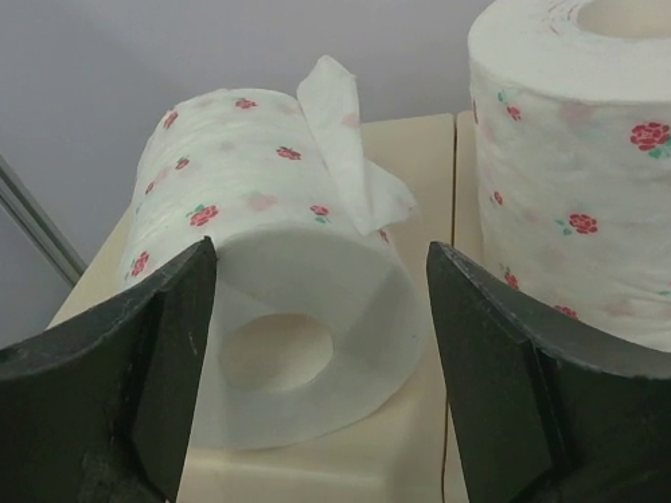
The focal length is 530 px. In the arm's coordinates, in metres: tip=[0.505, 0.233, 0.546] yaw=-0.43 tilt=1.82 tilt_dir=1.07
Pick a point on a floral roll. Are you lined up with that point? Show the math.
Floral roll: pixel (270, 276)
Going straight down, the gripper lands at: (386, 433)
Error right in the picture ≈ -0.018 m
Error up in the picture ≈ 0.005 m
Picture right, in the arm's axes = (cos(yaw), sin(yaw)) = (cos(-0.43), sin(-0.43)) = (0.909, -0.417)
Picture up, in the arm's axes = (-sin(yaw), cos(yaw)) = (0.417, 0.909)
Move = error right * picture right + error up * picture up = -0.018 * (0.909, -0.417) + 0.005 * (0.417, 0.909) = (-0.014, 0.012) m
Goal = tip + move = (0.505, 0.233) + (-0.014, 0.012) = (0.491, 0.245) m
Distance to move = sqrt((-0.014)^2 + 0.012^2) = 0.018 m
Lined up (within 0.02 m)? 0.018 < 0.02, so yes
